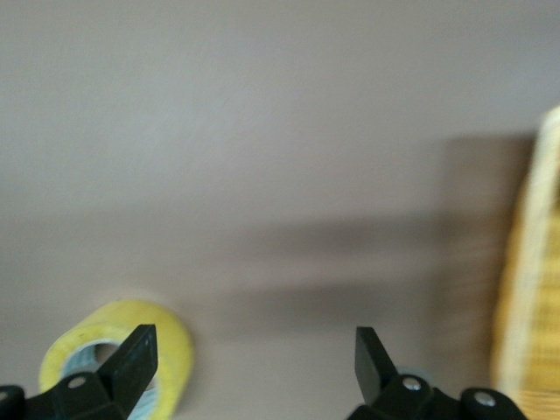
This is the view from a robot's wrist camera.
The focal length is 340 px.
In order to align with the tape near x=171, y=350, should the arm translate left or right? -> left
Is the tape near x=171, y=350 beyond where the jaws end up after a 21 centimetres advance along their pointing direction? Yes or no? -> no
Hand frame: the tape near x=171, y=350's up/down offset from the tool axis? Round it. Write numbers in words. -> down by seven centimetres
